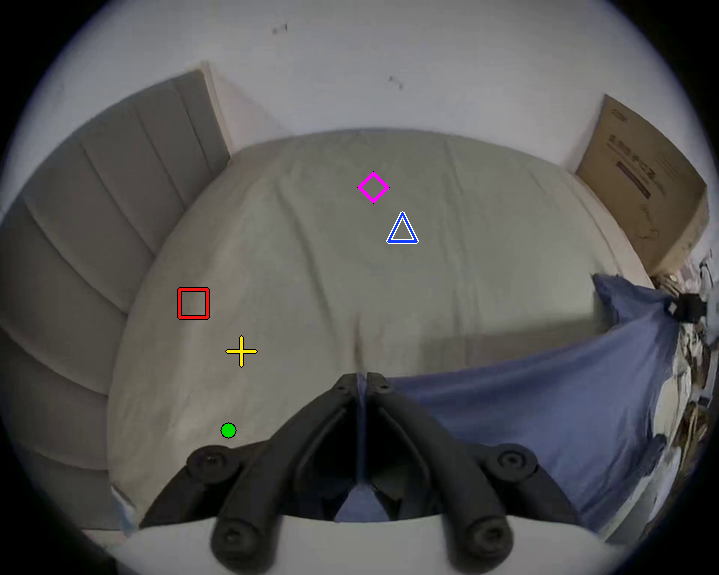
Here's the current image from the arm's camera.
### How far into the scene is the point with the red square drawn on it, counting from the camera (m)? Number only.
0.257

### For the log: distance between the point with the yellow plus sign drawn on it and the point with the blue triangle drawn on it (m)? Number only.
0.278

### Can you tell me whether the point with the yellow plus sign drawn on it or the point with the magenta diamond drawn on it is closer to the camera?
point with the yellow plus sign drawn on it

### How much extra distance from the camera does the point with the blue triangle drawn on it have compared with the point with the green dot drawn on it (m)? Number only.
0.139

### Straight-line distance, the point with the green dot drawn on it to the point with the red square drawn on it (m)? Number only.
0.192

